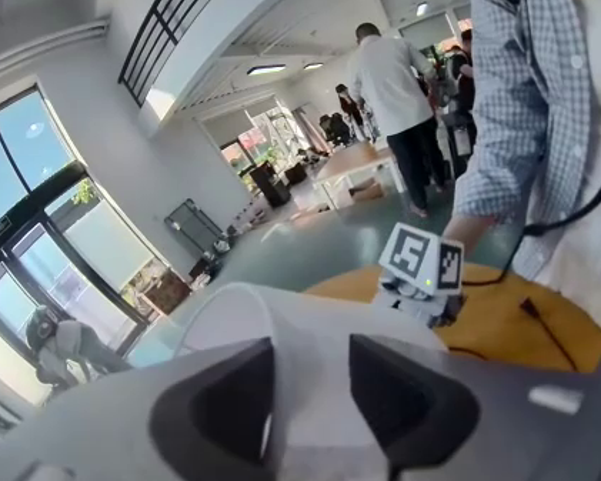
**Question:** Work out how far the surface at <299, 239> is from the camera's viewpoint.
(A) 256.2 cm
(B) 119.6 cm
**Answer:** A

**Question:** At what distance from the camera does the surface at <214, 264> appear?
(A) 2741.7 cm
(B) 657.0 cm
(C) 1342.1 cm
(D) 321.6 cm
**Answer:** D

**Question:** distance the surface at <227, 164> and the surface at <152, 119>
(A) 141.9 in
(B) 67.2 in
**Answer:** B

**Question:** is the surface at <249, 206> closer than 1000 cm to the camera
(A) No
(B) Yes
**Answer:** B

